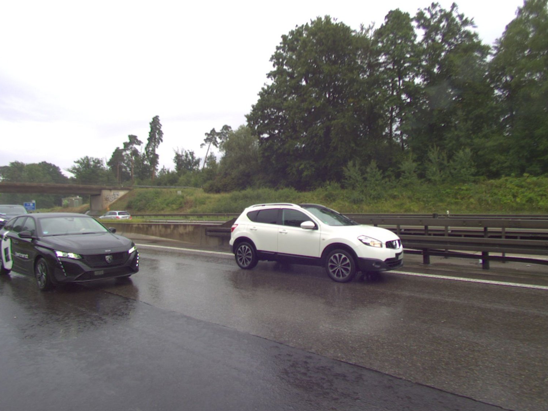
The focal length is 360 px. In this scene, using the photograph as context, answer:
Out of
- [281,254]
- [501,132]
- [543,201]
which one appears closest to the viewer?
[281,254]

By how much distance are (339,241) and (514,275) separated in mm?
4008

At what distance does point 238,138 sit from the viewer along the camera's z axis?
224 ft

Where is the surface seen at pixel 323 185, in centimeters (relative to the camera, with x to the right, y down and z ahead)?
(681, -270, 5047)

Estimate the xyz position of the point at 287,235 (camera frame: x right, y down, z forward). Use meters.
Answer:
(0.28, 0.65, 8.18)

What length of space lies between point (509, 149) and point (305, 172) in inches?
909

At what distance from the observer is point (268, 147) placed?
177 ft

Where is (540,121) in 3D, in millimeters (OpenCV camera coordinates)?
(27219, -8400, 38922)

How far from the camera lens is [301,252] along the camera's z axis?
7.97 m

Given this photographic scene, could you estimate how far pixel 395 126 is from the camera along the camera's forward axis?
46021 mm

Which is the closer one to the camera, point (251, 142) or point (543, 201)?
point (543, 201)

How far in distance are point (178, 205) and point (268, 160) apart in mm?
17059

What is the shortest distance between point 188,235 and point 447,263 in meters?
9.73

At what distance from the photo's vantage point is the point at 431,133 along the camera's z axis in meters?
48.3

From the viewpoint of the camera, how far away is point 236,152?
209 feet

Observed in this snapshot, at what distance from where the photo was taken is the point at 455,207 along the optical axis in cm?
3311

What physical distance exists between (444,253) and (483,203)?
26406 mm

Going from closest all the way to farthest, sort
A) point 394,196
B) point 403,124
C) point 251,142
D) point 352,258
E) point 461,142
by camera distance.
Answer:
point 352,258 → point 394,196 → point 461,142 → point 403,124 → point 251,142

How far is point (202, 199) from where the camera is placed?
56.7 metres

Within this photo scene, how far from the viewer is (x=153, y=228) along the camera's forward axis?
16959mm

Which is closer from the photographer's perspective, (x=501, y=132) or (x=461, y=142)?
(x=461, y=142)

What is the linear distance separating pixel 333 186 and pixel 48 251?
46.1m

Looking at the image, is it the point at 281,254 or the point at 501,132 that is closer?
the point at 281,254
